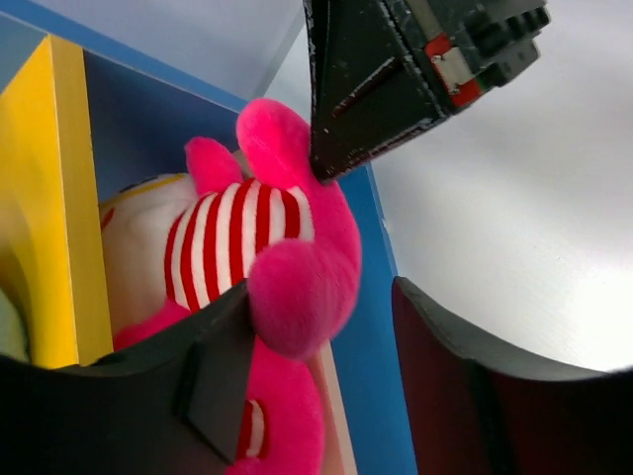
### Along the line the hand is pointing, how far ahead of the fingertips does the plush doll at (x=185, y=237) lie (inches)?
1.2 inches.

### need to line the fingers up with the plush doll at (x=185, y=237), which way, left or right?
Left.

